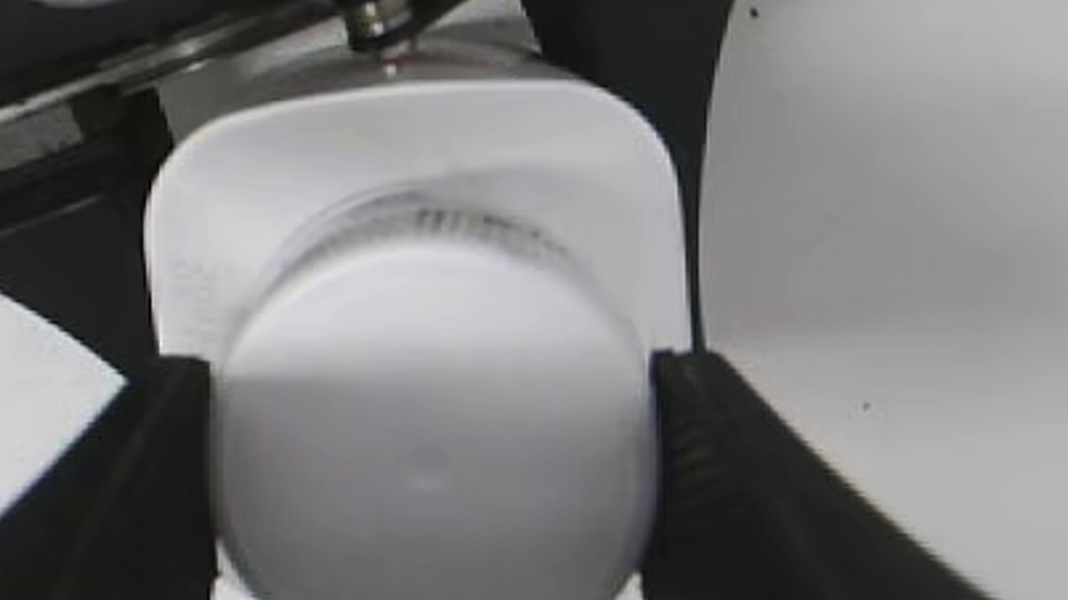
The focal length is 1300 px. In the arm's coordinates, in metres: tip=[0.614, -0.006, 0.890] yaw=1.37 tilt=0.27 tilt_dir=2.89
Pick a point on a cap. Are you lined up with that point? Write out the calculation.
Cap: at (421, 481)
Going straight down, the gripper lands at: (434, 451)
Error right in the image ~ -0.002 m
Error up in the image ~ 0.003 m
Image right, in the arm's axes = (cos(yaw), sin(yaw)) = (cos(1.37), sin(1.37)) = (0.199, 0.980)
Image up, in the arm's axes = (-sin(yaw), cos(yaw)) = (-0.980, 0.199)
Move = error right * image right + error up * image up = -0.002 * (0.199, 0.980) + 0.003 * (-0.980, 0.199) = (-0.003, -0.001) m
New position = tip + move = (0.614, -0.006) + (-0.003, -0.001) = (0.611, -0.007) m
Length of the move = sqrt((-0.003)**2 + (-0.001)**2) = 0.003 m
Lined up (within 0.02 m)? 0.003 < 0.02, so yes
